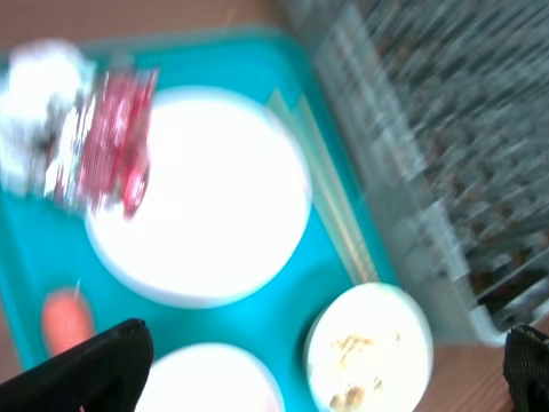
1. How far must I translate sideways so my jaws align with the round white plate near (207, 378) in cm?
left: 8.9
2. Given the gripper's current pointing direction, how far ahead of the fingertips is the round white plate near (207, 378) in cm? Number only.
11.7
